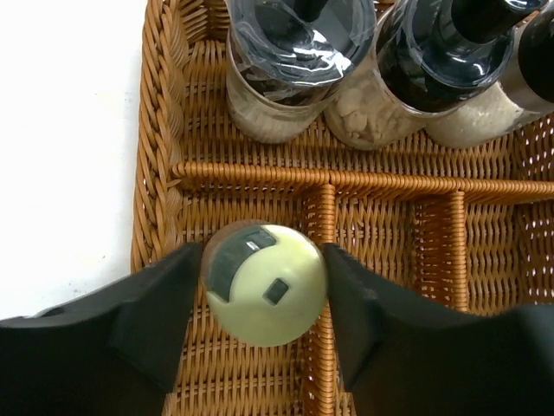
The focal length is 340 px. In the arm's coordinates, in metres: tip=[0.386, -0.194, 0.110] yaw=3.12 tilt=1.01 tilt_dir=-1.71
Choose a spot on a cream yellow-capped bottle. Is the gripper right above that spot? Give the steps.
Cream yellow-capped bottle: pixel (263, 282)
Spot straight below the gripper: (259, 250)
Gap right in the image ≈ -0.002 m
Gap up in the image ≈ -0.012 m
Image right, in the arm's axes = (cos(yaw), sin(yaw)) = (cos(3.12), sin(3.12)) = (-1.000, 0.022)
Image up, in the arm's axes = (-sin(yaw), cos(yaw)) = (-0.022, -1.000)
Move = gap right * image right + gap up * image up = -0.002 * (-1.000, 0.022) + (-0.012) * (-0.022, -1.000) = (0.002, 0.012) m
New position = tip + move = (0.386, -0.194) + (0.002, 0.012) = (0.388, -0.182) m
Distance to move = sqrt(0.002^2 + 0.012^2) = 0.012 m
Lined up (within 0.02 m)? 0.012 < 0.02, so yes
